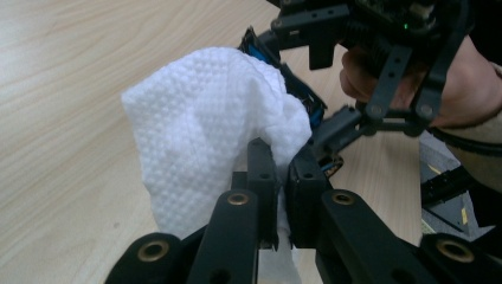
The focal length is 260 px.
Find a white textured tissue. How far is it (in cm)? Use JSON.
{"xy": [213, 102], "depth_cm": 10.1}
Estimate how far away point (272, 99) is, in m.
0.093
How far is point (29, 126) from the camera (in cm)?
18.3
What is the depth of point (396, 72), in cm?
13.1
